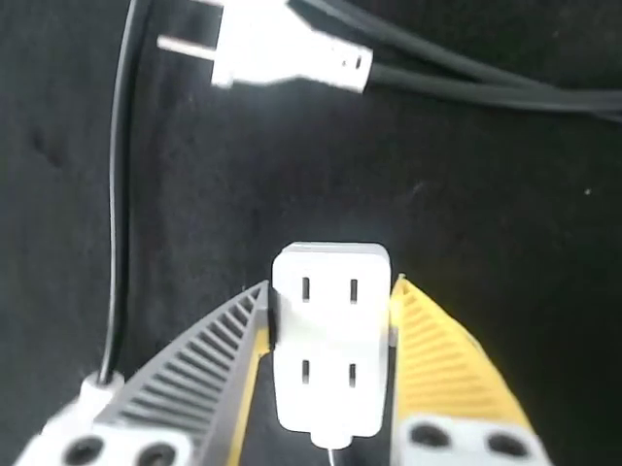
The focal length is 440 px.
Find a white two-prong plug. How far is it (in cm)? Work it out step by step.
Pixel: (266, 46)
Edges: (157, 40), (365, 47)
Apparent size = sqrt((365 - 157)^2 + (47 - 40)^2) = 208 px
Physical size: about 5.4 cm
Distance from the camera = focal length * physical size / apparent size = 440 * 5.4 / 208 = 11.4 cm
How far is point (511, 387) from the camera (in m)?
0.128
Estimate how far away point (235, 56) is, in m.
0.108
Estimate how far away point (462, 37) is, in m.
0.113
